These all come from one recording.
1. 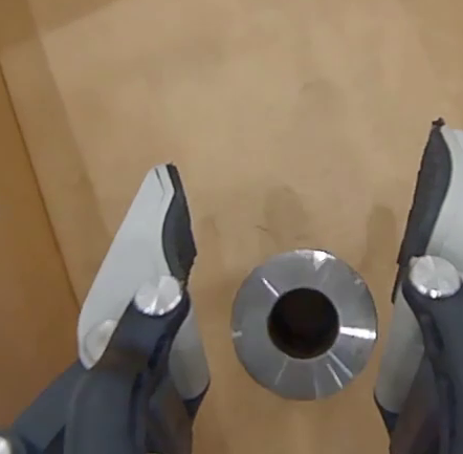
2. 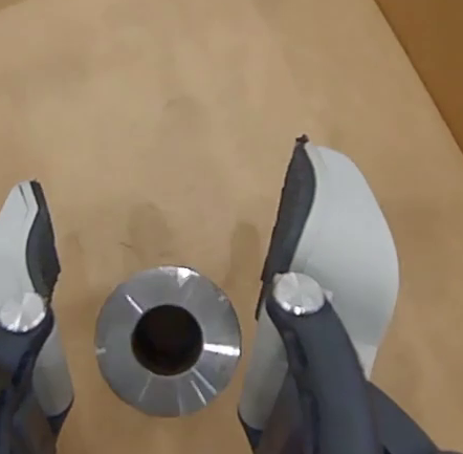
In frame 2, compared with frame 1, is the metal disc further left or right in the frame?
left

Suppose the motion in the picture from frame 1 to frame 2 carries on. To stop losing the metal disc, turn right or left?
left

